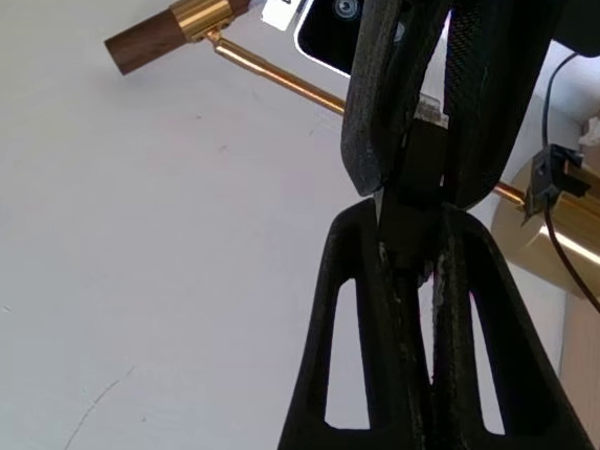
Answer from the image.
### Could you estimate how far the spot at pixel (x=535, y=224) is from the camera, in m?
Approx. 0.616 meters

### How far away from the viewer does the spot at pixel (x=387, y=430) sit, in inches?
Approx. 3.2 inches

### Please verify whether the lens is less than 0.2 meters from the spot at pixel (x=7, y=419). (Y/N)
N

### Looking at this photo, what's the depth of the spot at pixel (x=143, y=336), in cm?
Approx. 55.2 centimeters

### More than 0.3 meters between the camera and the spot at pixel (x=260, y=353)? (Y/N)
Y

